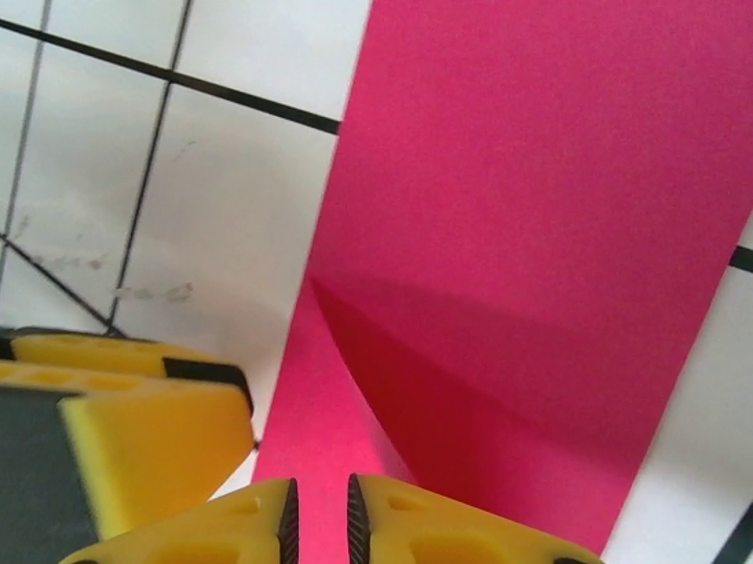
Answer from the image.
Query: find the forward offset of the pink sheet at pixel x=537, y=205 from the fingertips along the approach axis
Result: 2.0in
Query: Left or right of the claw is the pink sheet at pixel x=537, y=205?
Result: Right
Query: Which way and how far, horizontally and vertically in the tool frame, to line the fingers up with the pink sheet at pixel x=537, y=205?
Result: Right: 1.9in and up: 1.5in
